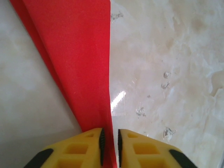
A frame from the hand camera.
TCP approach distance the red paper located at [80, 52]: 1.8 centimeters.
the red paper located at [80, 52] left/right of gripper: Left.
